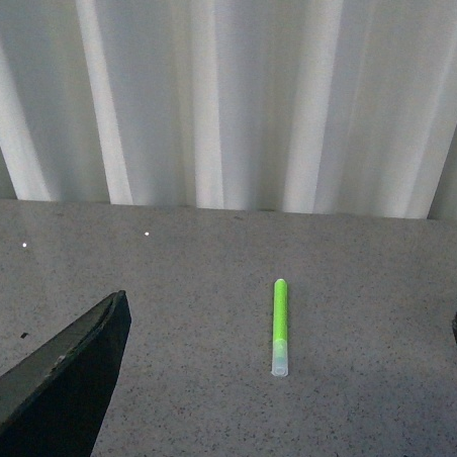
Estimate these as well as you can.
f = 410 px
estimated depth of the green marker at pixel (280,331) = 436mm
